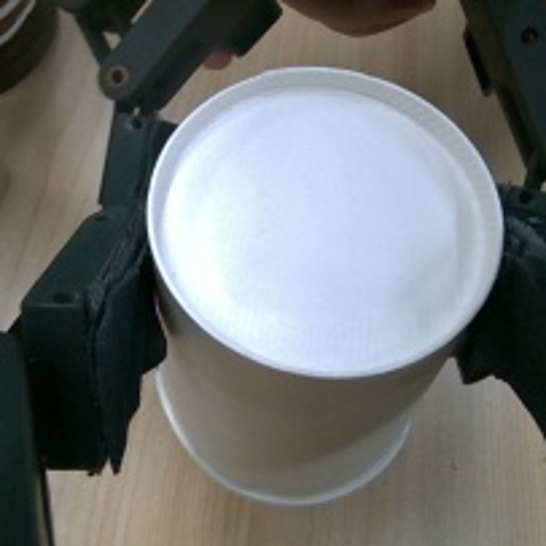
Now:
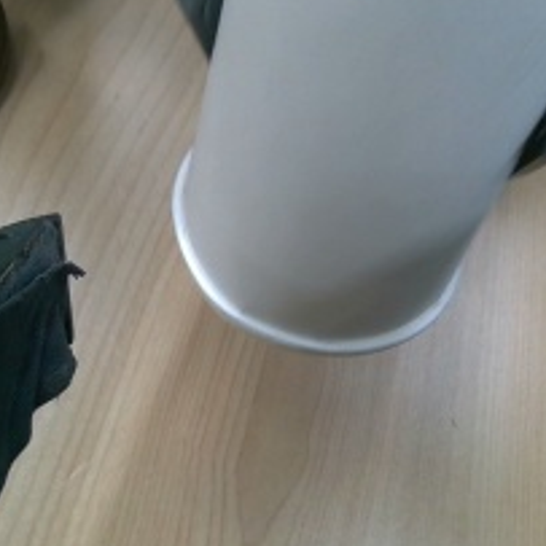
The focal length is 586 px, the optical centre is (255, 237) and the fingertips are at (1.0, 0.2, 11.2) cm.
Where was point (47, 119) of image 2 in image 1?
[23, 235]
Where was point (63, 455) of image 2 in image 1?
out of view
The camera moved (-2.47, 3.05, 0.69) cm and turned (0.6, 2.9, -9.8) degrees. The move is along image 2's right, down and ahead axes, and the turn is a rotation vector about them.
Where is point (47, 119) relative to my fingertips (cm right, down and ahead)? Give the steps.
Same point in image 1: (23, 235)
Lens distortion: small
With the camera's turn undone = (23, 235) rotated by (-0.6, -2.9, 9.8) degrees = (-9, 198)
Shift in y = 198 − 119 = 79 px
Pixels from centre = 198 − 237 = -39 px
Depth = (focal length × move down − pixels from centre × move ahead) / shift = (586 × 3.05 − (-39) × 0.69) / 79 = (1787.3 − (-26.91)) / 79 = 1814.21 / 79 = 23.0 cm
Right of the camera = (x − centre x) × depth / focal length = (47 − 255) × 23.0 / 586 = -8.2 cm
Down from the camera = (y − centre y) × depth / focal length = (119 − 237) × 23.0 / 586 = -4.6 cm
From the fingertips = (right, down, depth) − fingertips = (-8.2, -4.6, 23.0) − (1.0, 0.2, 11.2) = (-9.2, -4.8, 11.8) cm
Between the fingers? no
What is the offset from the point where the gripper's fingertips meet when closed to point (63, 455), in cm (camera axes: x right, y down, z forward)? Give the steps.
Same point in image 1: out of view, so can't triangulate
Depth by eye ≈ 17.5 cm
Right of the camera = (x − centre x) × depth / focal length = (63 − 255) × 17.5 / 586 = -5.7 cm
Down from the camera = (y − centre y) × depth / focal length = (455 − 237) × 17.5 / 586 = 6.5 cm
From the fingertips = (right, down, depth) − fingertips = (-5.7, 6.5, 17.5) − (1.0, 0.2, 11.2) = (-6.7, 6.3, 6.3) cm
Between the fingers? no
